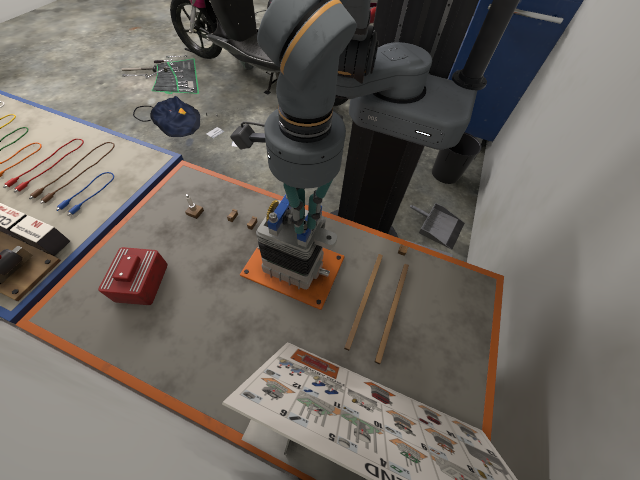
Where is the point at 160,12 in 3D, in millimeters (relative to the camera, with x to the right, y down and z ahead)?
(-1779, -2538, 3340)

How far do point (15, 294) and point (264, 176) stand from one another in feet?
4.916

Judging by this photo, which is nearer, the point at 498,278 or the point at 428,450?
the point at 428,450

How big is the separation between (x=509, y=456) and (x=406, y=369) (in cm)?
45.9

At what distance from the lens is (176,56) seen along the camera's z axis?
111.39 inches

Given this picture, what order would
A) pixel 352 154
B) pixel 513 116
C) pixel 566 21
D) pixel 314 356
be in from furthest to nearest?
pixel 513 116, pixel 566 21, pixel 352 154, pixel 314 356

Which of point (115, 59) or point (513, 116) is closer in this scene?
point (513, 116)

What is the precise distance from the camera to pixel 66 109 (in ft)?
7.631

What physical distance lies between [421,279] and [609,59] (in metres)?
1.075

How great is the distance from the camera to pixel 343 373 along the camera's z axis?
1.965 feet

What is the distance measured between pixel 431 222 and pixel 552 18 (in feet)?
3.838

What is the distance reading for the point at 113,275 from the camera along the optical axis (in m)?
0.644

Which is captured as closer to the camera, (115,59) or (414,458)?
(414,458)

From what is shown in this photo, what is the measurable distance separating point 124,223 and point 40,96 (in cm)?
258.3

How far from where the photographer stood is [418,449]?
0.423 meters

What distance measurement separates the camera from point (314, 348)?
656 mm

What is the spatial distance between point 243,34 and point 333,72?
8.554 ft

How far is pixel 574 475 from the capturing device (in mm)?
593

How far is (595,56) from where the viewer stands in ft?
3.749

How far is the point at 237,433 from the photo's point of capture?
56.4 centimetres

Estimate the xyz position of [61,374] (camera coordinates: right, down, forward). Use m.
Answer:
(-0.352, 0.183, 0.408)

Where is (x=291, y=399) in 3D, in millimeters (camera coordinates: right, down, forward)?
(-41, 227, 426)

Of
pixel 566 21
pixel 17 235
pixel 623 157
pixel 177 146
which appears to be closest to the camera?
pixel 17 235
